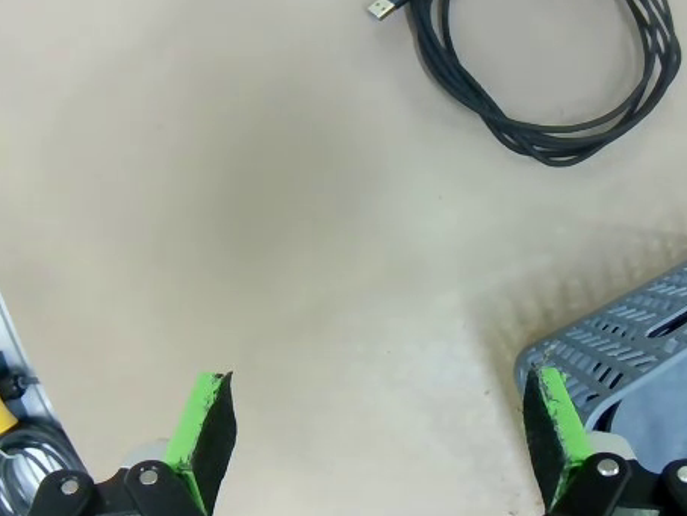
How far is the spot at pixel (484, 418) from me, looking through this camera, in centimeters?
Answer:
Approx. 34.3 centimeters
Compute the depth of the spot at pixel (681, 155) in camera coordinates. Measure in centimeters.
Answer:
Approx. 32.8 centimeters
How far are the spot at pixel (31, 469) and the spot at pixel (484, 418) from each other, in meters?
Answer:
Approx. 0.451 meters
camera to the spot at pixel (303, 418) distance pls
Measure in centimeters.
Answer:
Approx. 34.0 centimeters
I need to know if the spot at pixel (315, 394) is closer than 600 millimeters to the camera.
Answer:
Yes
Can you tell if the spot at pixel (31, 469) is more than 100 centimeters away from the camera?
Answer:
No
